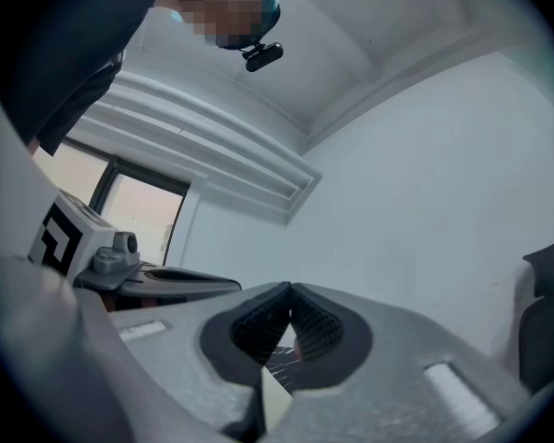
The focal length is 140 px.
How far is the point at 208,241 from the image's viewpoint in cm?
113.4

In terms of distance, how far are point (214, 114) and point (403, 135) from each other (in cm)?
131.7

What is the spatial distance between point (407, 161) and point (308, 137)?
62.99 inches

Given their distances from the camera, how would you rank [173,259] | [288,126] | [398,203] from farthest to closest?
[288,126]
[173,259]
[398,203]

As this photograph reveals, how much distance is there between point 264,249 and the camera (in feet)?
4.56

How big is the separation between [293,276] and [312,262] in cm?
25.4

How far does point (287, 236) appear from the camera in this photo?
149.5 cm

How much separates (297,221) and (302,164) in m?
0.56

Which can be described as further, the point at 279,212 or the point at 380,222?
the point at 279,212

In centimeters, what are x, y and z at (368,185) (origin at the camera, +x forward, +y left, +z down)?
(83.6, -62.4, -24.5)

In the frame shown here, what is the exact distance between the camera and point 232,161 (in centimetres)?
129.7

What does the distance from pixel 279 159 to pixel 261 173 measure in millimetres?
266

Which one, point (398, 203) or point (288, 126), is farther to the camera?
point (288, 126)

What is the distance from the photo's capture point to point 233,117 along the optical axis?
0.86m

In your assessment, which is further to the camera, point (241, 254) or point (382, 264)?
point (241, 254)

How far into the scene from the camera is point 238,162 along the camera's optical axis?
4.273ft

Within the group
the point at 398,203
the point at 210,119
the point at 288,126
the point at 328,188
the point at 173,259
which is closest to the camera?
the point at 398,203

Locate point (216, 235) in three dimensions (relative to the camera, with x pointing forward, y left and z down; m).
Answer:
(1.177, 0.522, 0.118)

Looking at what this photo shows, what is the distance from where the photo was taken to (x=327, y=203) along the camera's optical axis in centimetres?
113.4

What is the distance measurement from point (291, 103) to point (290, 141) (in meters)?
0.64

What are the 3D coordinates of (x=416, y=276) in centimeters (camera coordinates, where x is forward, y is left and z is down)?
(47.8, -66.4, 27.5)

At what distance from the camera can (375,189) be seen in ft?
2.59

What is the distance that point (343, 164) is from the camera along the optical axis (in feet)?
3.54
